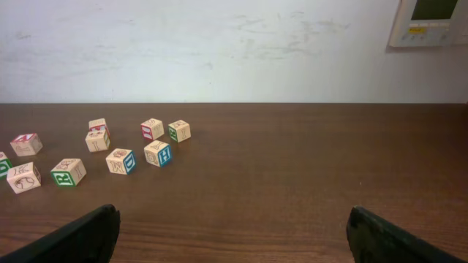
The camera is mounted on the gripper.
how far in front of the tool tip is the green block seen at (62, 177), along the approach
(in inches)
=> Something like 8.6 inches.
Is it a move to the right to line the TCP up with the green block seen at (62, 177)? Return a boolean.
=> false
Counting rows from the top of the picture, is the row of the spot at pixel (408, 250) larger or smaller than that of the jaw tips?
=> The row number is larger for the spot at pixel (408, 250).
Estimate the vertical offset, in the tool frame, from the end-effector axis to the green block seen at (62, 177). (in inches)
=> You'd move 5.5 inches down.
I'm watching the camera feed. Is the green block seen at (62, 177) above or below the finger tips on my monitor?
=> The green block seen at (62, 177) appears above the finger tips in the picture.
